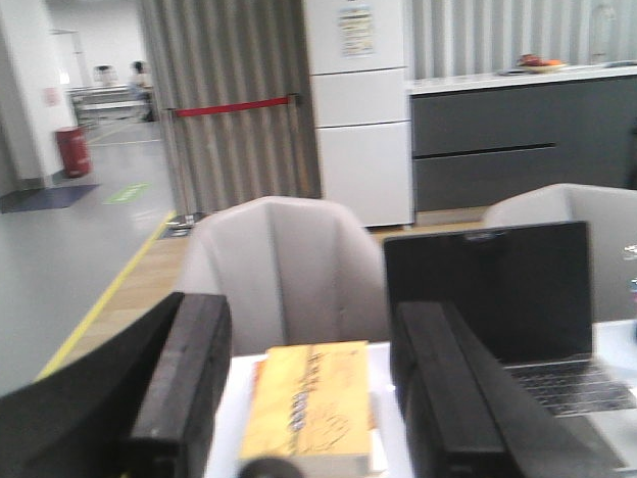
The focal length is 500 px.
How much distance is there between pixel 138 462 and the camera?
0.251ft

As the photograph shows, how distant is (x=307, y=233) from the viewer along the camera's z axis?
3.607 ft

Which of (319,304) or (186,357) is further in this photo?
(319,304)

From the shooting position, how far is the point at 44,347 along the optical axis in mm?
2368

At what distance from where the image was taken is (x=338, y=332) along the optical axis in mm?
1126

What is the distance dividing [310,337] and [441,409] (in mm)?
1072

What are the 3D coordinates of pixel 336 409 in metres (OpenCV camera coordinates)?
(0.021, 0.204, 0.614)

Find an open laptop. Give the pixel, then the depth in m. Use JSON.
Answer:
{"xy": [494, 284], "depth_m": 0.738}

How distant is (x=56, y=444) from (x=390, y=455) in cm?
62.8

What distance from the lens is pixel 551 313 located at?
75.0 cm

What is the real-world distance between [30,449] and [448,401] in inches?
2.32

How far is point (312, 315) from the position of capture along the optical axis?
44.34 inches

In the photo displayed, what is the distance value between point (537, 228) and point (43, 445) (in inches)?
29.48

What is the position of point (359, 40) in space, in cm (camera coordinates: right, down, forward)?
(25.3, -121.7, 302.8)

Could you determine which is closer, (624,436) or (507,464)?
(507,464)

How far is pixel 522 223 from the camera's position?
40.21 inches

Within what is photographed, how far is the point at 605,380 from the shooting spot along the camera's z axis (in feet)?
2.326

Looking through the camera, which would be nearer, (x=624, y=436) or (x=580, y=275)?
(x=624, y=436)
